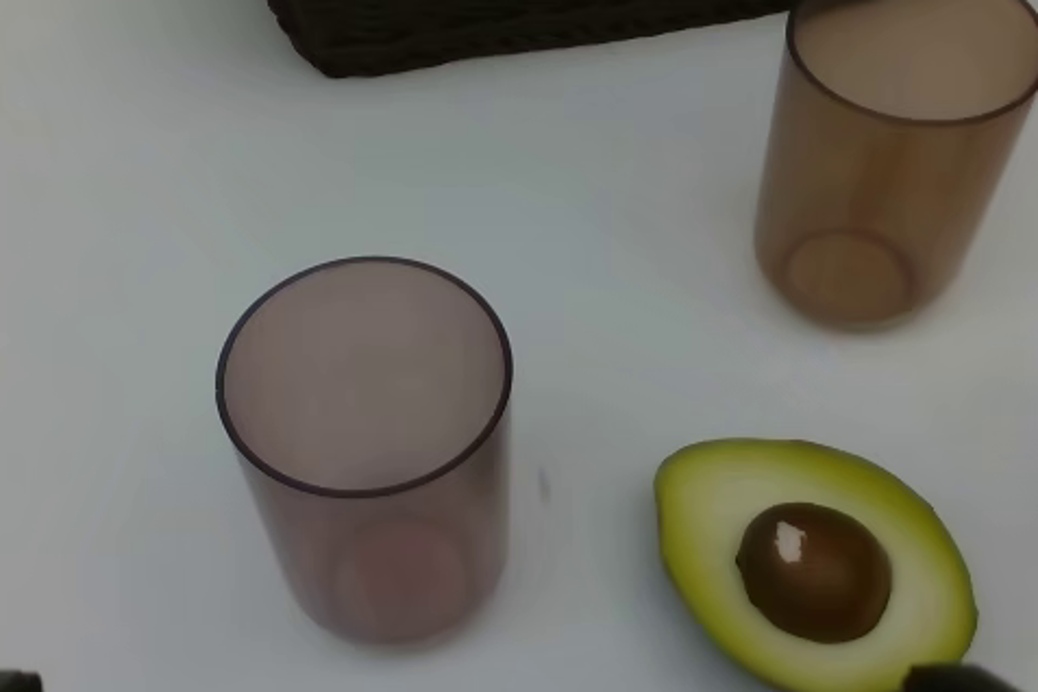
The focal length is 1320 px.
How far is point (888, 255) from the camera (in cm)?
39.9
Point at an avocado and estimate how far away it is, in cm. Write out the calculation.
Pixel: (819, 569)
Edge pixels: (669, 571), (967, 571)
Size in pixels = 967 - 669 = 298 px
True size ≈ 7.6 cm
Distance from the camera = focal length * true size / size in pixels = 1320 * 7.6 / 298 = 33.7 cm
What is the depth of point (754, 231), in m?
0.45
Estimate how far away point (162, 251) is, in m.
0.48
